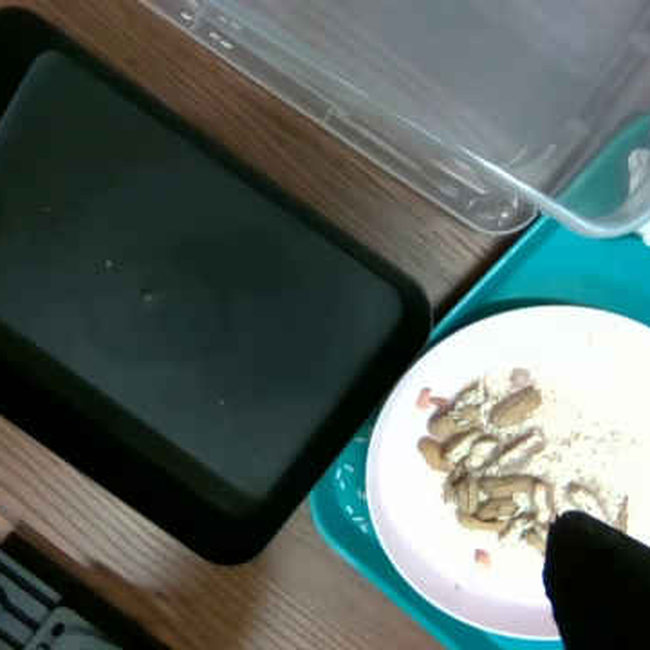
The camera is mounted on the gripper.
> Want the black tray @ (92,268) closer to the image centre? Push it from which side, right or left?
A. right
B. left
B. left
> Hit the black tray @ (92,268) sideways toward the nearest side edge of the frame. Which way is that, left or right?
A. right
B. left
B. left
